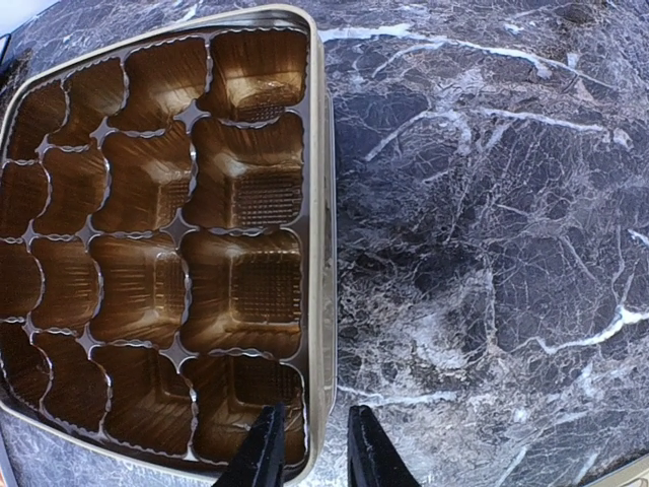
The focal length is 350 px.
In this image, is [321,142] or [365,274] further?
[365,274]

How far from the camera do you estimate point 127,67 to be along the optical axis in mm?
127

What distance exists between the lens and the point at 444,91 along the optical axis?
0.526 ft

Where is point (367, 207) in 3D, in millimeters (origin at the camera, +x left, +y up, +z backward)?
(-24, 17, -160)

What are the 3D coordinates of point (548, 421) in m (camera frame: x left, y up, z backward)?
(-0.120, -0.091, -0.135)

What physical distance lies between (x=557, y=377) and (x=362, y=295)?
0.112 meters

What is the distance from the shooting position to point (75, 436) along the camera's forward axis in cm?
10.9

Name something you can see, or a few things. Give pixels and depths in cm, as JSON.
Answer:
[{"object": "tin", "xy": [322, 203], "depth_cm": 10.7}]

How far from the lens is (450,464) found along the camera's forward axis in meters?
0.140

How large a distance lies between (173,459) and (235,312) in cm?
7.0

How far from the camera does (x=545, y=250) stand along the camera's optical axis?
0.145 m

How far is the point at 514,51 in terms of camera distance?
15.7cm

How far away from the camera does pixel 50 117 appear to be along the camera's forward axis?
13.9 cm

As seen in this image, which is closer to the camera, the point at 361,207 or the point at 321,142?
the point at 321,142

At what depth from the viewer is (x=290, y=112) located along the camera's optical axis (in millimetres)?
116

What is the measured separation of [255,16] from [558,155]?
162 millimetres

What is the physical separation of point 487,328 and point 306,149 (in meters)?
0.115
